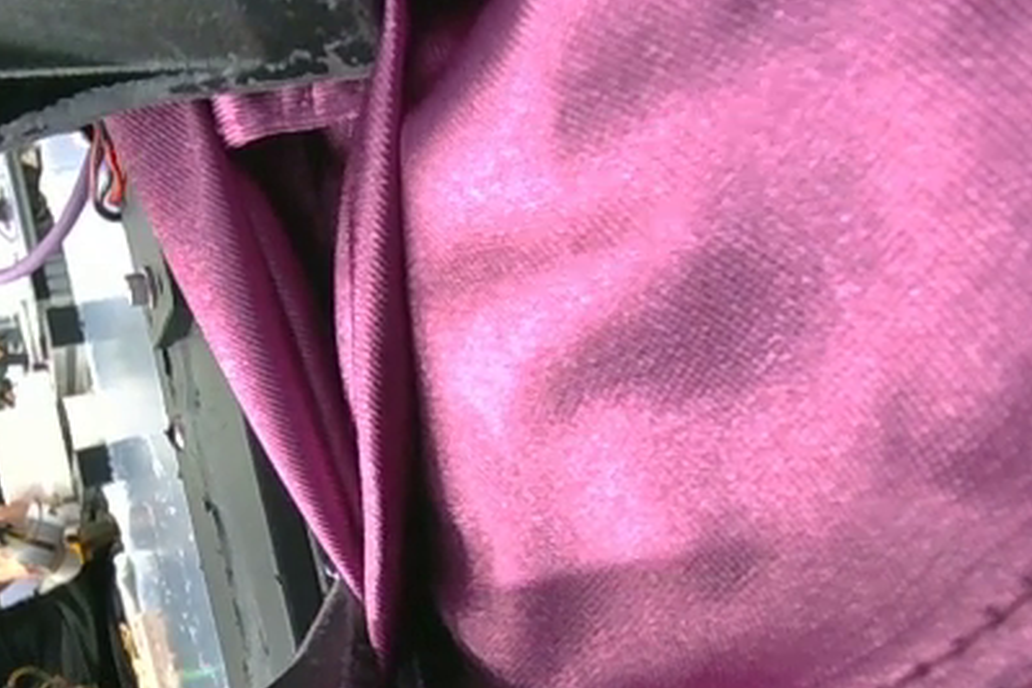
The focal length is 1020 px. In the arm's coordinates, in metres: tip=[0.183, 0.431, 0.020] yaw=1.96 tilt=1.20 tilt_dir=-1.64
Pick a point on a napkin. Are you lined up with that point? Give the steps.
Napkin: at (779, 306)
Where the gripper would land if lowered vertically: (389, 603)
Offset right in the picture ~ 0.061 m
Offset up in the picture ~ 0.060 m
Picture right, in the arm's axes = (cos(yaw), sin(yaw)) = (cos(1.96), sin(1.96)) = (-0.379, 0.925)
Picture up, in the arm's axes = (-sin(yaw), cos(yaw)) = (-0.925, -0.379)
Move = offset right * picture right + offset up * picture up = 0.061 * (-0.379, 0.925) + 0.060 * (-0.925, -0.379) = (-0.079, 0.034) m
Target = tip + move = (0.183, 0.431) + (-0.079, 0.034) = (0.104, 0.465) m
Length of the move = sqrt((-0.079)**2 + 0.034**2) = 0.086 m
Lined up (within 0.02 m)? 0.086 >= 0.02, so no
